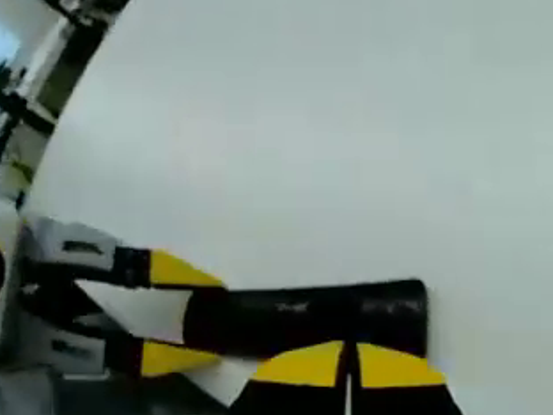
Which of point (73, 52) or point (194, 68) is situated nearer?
point (194, 68)

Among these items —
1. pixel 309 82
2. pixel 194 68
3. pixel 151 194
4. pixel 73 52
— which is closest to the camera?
pixel 309 82

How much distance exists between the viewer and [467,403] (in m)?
0.132

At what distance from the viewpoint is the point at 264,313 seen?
0.618 ft

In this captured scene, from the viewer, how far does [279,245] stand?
0.227 m

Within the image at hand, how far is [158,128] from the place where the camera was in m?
0.383

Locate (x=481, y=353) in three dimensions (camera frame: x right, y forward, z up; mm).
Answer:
(85, 137, -67)

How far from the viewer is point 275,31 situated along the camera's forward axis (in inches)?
12.38

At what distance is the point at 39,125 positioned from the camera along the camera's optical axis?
0.826 meters

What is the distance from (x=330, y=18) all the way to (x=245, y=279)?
8.30 inches

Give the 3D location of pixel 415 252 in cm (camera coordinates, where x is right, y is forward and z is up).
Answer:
(6.7, 17.3, -2.3)

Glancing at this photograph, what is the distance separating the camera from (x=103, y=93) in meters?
0.573

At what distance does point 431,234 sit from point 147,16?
0.643 m

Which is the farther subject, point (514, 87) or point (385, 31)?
point (385, 31)

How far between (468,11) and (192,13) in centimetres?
38.9

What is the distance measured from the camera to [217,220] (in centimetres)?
27.0

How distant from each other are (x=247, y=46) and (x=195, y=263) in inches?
8.03

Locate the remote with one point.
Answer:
(307,316)
